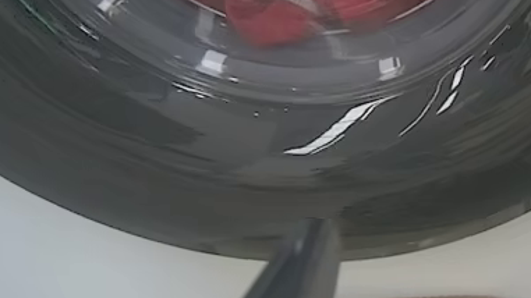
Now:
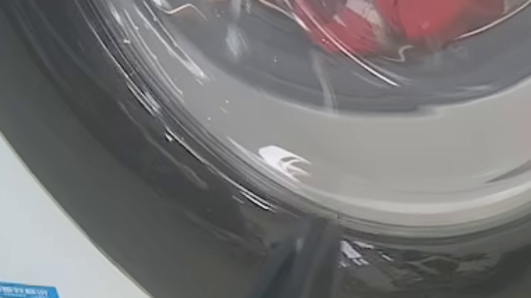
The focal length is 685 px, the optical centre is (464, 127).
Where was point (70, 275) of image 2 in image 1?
out of view
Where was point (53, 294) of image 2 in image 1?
out of view
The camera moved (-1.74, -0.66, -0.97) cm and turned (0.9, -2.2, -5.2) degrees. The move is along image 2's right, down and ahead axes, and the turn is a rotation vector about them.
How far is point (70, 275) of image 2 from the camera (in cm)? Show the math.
In image 1: out of view, so can't triangulate
Depth by eye ≈ 50.0 cm
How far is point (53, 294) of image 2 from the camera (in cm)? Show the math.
In image 1: out of view, so can't triangulate
Depth by eye ≈ 51.3 cm
